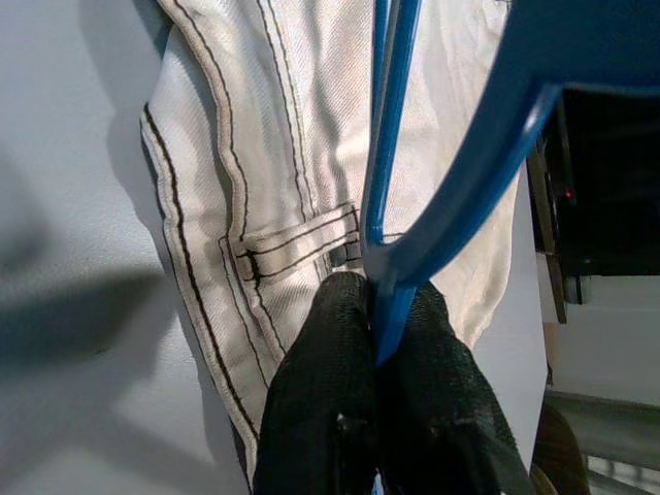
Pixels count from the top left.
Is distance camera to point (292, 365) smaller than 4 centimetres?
No
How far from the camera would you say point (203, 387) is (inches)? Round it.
Approximately 5 inches
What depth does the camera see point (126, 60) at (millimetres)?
Approximately 102 millimetres
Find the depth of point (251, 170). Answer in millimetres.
Approximately 122 millimetres
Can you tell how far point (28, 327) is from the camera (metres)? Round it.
Approximately 0.09 metres
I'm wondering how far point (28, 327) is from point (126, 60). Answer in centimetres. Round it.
Approximately 7 centimetres
